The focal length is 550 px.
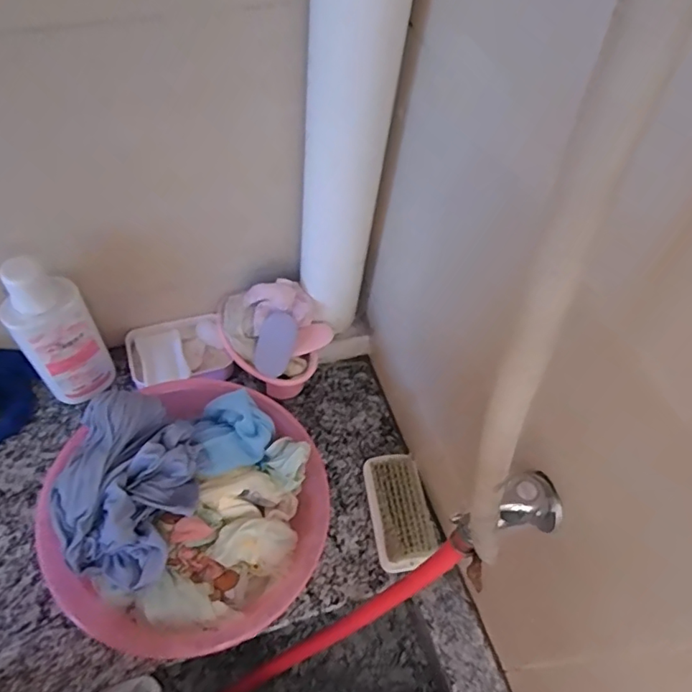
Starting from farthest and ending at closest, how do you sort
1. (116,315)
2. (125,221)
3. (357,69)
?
(116,315) > (125,221) > (357,69)

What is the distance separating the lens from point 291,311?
2.184 feet

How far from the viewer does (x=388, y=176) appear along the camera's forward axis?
55.3 cm

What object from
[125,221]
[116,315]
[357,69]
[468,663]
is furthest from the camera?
[116,315]

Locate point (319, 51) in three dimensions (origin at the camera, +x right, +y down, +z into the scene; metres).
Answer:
(-0.022, -0.229, 0.459)

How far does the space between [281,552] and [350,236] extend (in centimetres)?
34.5

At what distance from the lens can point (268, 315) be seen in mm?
667

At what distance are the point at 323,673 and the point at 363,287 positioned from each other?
50.6cm

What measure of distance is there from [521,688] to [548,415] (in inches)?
14.56

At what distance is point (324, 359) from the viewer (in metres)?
0.744

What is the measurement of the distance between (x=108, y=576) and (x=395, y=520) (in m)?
0.303

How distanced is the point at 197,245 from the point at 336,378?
0.244 meters

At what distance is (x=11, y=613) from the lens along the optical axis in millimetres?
537

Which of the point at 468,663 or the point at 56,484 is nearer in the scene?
the point at 56,484

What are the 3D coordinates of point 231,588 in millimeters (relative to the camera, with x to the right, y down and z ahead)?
(-113, 239, 510)

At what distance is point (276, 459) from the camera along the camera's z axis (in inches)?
22.27

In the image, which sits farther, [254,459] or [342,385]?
[342,385]

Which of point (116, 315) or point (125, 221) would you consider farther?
point (116, 315)

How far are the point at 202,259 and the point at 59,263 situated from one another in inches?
6.31

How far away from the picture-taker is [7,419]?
0.651 meters

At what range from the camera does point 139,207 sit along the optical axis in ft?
2.020

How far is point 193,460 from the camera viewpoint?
530 mm

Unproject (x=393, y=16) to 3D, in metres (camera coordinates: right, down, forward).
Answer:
(0.034, -0.244, 0.440)
